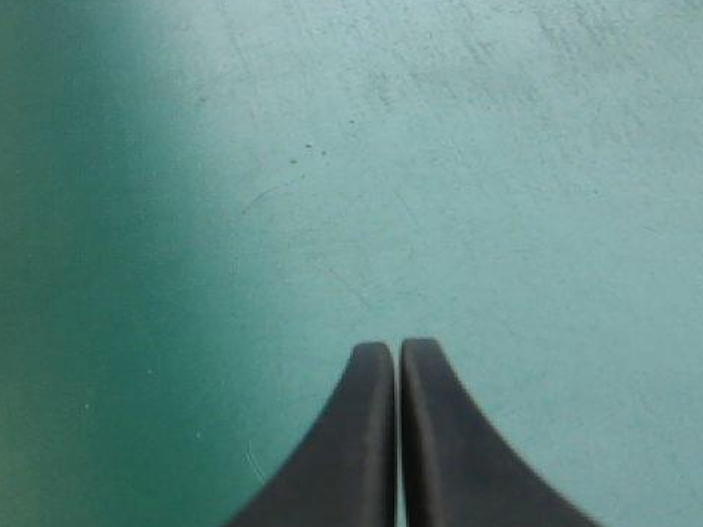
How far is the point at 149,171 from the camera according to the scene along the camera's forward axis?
399 millimetres

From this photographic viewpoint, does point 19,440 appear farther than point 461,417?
Yes

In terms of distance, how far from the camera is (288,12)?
18.91 inches

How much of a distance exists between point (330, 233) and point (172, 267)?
0.077 meters

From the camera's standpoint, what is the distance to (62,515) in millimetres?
290

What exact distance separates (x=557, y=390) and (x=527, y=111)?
0.563ft

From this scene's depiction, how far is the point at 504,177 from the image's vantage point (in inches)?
14.59

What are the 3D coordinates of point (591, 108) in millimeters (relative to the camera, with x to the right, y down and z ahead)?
(134, -86, 396)

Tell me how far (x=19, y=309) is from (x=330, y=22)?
0.835 ft

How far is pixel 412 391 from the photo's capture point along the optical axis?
9.9 cm

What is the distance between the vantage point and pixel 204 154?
1.322 feet

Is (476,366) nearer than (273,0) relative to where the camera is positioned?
Yes

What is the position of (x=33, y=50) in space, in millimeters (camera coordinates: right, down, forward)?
(-206, -139, 479)

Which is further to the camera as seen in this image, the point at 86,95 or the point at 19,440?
the point at 86,95

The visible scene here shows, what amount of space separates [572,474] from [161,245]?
215mm

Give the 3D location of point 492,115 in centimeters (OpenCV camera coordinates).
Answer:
(7.9, -8.3, 40.0)

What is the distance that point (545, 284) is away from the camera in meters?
0.329

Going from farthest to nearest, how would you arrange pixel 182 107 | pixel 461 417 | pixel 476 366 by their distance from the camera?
pixel 182 107 > pixel 476 366 > pixel 461 417

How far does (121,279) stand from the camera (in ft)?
1.167

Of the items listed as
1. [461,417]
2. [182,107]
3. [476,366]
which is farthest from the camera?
[182,107]

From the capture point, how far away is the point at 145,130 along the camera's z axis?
0.420 m

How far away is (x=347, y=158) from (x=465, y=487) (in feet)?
1.063

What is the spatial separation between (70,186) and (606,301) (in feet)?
0.917
